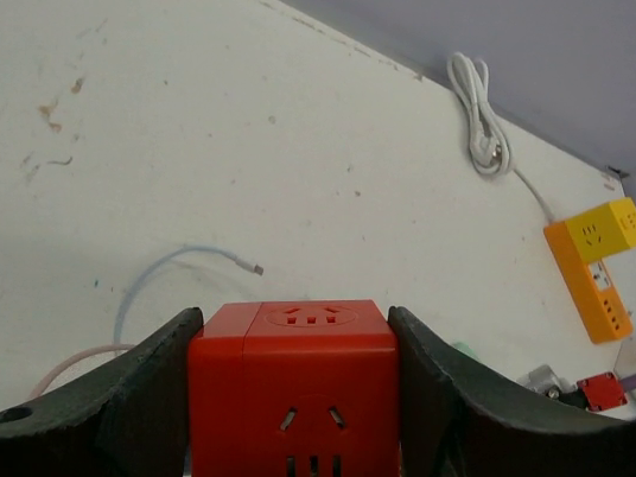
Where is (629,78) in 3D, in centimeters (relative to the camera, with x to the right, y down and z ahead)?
(42.6, -21.9, 62.0)

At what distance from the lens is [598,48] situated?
57.8 cm

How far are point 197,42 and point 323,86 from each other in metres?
0.13

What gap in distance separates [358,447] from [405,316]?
38 millimetres

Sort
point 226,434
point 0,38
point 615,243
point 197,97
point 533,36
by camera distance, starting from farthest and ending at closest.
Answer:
point 533,36
point 615,243
point 197,97
point 0,38
point 226,434

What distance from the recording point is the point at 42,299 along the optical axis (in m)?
0.29

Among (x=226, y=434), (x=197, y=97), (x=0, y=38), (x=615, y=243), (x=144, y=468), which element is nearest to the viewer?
(x=144, y=468)

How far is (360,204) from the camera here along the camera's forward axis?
1.479 feet

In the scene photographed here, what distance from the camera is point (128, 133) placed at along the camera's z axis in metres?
0.36

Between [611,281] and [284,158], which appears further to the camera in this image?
[611,281]

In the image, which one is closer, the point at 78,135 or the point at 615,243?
the point at 78,135

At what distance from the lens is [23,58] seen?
1.102 feet

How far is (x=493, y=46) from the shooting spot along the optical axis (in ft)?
1.92

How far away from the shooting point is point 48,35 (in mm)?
352

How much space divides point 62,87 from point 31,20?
0.06m

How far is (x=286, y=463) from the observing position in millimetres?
126

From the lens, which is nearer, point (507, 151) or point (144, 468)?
point (144, 468)

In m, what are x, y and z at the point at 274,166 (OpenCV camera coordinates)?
(-0.039, -0.064, 0.415)

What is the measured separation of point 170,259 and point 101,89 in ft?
0.48

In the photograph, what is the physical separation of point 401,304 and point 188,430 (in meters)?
0.33

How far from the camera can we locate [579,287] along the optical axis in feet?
1.86

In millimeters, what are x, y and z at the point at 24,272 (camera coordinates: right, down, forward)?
(-183, 21, 289)

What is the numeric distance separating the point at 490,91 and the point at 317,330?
623mm
